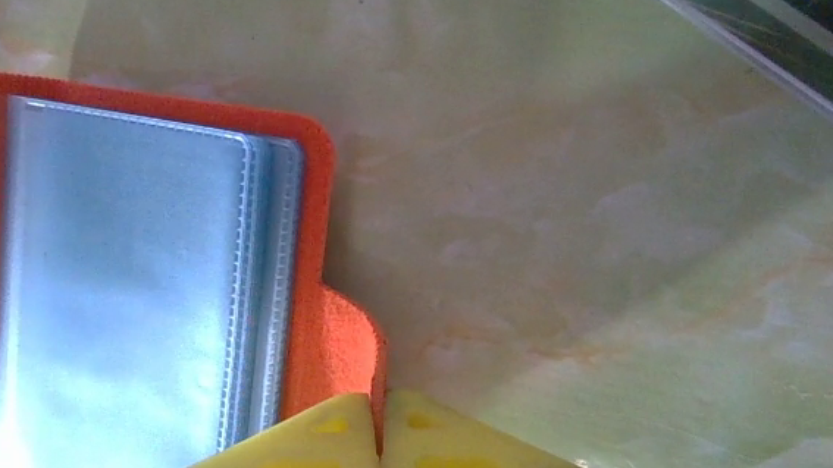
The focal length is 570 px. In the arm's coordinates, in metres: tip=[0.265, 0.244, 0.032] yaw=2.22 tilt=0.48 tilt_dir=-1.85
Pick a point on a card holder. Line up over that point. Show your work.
Card holder: at (301, 326)
Spot straight below the gripper: (407, 378)
Error right in the image ≈ -0.019 m
Error up in the image ≈ 0.012 m
Image right, in the arm's axes = (cos(yaw), sin(yaw)) = (cos(2.22), sin(2.22)) = (-0.605, 0.797)
Image up, in the arm's axes = (-sin(yaw), cos(yaw)) = (-0.797, -0.605)
Move = error right × image right + error up × image up = -0.019 × (-0.605, 0.797) + 0.012 × (-0.797, -0.605) = (0.002, -0.022) m
New position = tip + move = (0.265, 0.244) + (0.002, -0.022) = (0.267, 0.222) m
Length of the move = √(0.002² + (-0.022)²) = 0.022 m
Lined up before the move (within 0.02 m)? 0.022 ≥ 0.02, so no
